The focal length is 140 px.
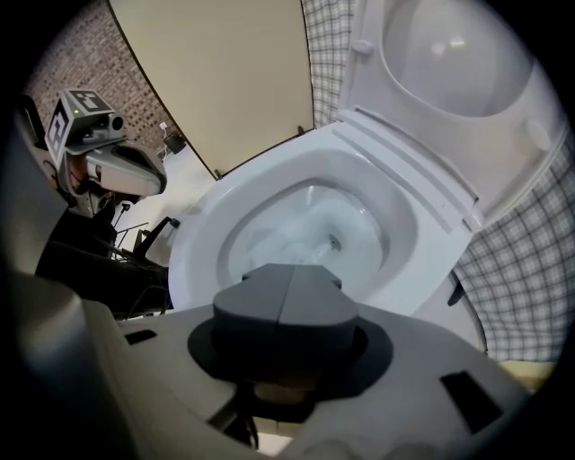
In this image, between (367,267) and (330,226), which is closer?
(367,267)

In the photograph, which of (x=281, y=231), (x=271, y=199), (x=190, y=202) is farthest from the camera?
(x=190, y=202)

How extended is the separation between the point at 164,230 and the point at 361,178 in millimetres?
1241

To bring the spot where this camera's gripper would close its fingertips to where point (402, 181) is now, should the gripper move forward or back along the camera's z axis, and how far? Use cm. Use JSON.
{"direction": "forward", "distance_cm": 7.1}

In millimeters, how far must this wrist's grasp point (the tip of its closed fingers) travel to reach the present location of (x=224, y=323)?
59

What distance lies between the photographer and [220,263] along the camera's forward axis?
0.880 feet

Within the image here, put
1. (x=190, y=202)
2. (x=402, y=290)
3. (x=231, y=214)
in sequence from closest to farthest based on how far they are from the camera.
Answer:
(x=402, y=290)
(x=231, y=214)
(x=190, y=202)

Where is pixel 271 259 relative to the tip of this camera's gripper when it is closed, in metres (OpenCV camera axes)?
(-0.037, 0.032, 0.259)

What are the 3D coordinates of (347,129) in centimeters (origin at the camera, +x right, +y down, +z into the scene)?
(12.8, -21.2, 23.9)

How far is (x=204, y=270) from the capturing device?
21.1 centimetres

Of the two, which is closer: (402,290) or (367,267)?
(402,290)

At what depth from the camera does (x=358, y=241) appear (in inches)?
12.66

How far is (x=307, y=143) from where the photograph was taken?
0.259 metres

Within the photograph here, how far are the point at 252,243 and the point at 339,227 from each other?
0.249 m

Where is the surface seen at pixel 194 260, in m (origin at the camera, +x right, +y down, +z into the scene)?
(-0.155, 0.053, 0.197)

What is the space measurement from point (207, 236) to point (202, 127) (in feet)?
2.531

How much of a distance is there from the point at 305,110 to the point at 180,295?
120.9 cm

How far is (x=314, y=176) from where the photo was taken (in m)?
0.309

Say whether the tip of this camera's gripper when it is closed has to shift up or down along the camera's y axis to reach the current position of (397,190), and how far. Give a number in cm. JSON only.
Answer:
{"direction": "up", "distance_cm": 11.6}

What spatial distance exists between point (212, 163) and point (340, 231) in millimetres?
888

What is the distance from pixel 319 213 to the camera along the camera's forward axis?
38.2cm

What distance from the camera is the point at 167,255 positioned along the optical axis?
73.4 cm

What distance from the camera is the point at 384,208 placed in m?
0.232

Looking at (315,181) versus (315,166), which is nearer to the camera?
(315,166)

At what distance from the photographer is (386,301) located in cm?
12.1

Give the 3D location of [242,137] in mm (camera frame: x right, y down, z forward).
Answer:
(-300, -596, 771)

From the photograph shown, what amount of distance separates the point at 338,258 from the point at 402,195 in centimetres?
25.6
